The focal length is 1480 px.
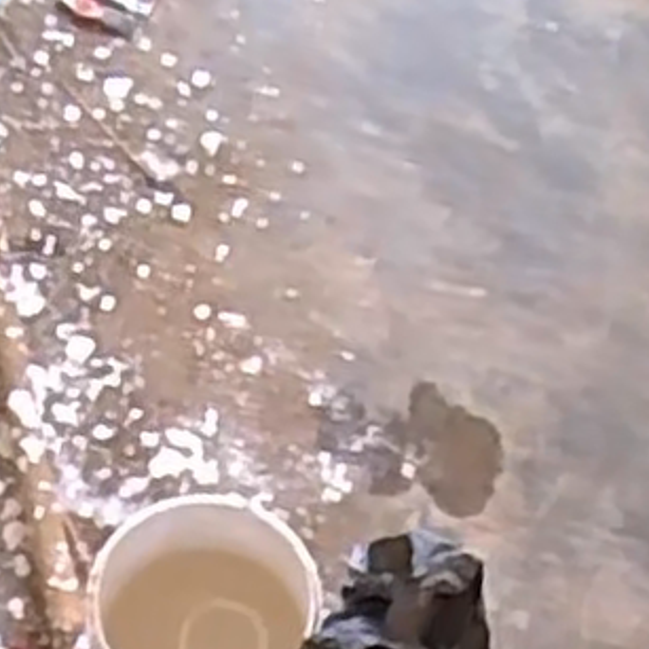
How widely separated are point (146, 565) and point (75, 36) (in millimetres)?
666

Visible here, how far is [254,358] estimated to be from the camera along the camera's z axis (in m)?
1.454

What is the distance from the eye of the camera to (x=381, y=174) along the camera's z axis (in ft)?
5.116

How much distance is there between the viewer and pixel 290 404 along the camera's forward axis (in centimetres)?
143.7

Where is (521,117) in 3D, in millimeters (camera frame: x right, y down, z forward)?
(207, -218, 1610)

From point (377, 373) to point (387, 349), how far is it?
0.092ft

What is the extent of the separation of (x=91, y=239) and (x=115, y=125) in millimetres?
146

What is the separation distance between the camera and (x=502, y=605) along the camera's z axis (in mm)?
1352

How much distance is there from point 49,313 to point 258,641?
0.423 metres

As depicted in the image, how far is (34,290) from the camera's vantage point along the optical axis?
146.2 centimetres

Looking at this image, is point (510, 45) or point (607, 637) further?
point (510, 45)

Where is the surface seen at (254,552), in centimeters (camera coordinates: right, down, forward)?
(-5.7, 18.7, 120.7)

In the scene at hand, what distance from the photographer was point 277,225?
59.98 inches

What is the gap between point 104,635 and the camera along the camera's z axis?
118.2 cm

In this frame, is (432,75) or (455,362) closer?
(455,362)

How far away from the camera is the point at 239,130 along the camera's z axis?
1572 millimetres

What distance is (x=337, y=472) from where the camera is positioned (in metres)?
1.402

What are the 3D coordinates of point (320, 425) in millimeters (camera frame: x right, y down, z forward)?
(-4, 98, 1432)

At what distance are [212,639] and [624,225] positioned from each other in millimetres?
637

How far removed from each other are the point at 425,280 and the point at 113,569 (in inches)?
19.32

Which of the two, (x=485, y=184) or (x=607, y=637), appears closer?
(x=607, y=637)
